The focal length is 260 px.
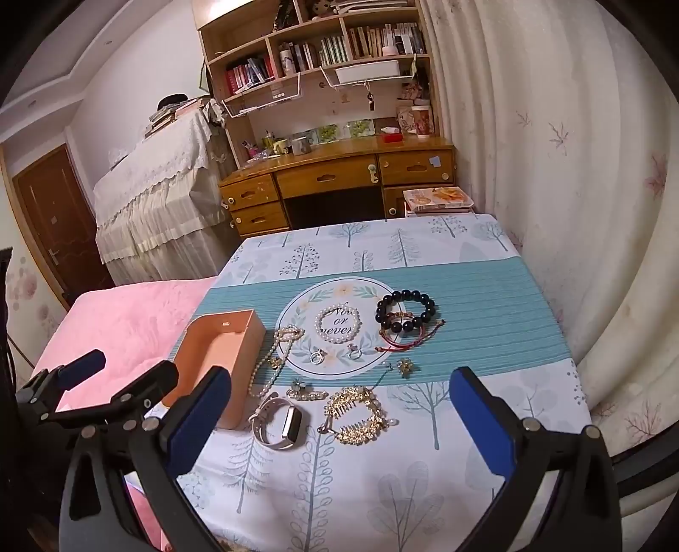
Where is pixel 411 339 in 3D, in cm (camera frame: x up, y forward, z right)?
(-6.2, 33.4, 9.4)

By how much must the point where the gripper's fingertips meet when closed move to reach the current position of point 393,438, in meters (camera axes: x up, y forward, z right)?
(-0.119, 0.112, 0.055)

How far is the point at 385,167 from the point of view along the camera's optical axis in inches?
39.92

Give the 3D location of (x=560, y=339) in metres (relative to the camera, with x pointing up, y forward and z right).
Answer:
(-0.065, 0.262, 0.307)

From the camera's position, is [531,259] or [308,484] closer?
[308,484]

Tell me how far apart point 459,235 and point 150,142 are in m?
1.910

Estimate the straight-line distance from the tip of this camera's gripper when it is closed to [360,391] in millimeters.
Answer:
184

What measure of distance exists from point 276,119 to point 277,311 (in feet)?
4.933

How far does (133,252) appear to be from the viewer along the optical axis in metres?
1.492

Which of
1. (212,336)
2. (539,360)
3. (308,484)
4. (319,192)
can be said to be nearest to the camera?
(308,484)

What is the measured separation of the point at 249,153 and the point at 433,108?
3.672 ft

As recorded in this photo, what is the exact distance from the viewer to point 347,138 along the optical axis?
4.606 ft

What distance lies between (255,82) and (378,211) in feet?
3.536

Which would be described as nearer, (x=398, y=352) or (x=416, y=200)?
(x=398, y=352)

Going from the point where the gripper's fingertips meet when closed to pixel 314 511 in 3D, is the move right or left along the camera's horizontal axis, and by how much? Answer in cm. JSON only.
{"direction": "left", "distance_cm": 2.8}

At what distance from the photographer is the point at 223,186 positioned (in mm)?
1198

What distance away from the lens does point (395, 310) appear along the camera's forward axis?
1.240 feet

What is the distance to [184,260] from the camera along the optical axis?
1.470 m

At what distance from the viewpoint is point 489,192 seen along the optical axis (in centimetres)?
69.5

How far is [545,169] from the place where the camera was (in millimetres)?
307

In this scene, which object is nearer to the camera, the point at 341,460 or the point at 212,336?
the point at 341,460

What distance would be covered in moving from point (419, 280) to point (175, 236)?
150.2cm

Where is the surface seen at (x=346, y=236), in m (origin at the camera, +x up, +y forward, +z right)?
(0.126, 0.571, 0.014)

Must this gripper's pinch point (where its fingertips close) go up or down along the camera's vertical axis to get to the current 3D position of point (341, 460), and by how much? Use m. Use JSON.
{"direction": "down", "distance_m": 0.141}

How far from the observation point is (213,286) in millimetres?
545

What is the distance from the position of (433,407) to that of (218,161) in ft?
5.184

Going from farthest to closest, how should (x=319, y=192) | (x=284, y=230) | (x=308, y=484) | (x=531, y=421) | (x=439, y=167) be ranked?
(x=284, y=230) > (x=319, y=192) > (x=439, y=167) > (x=308, y=484) > (x=531, y=421)
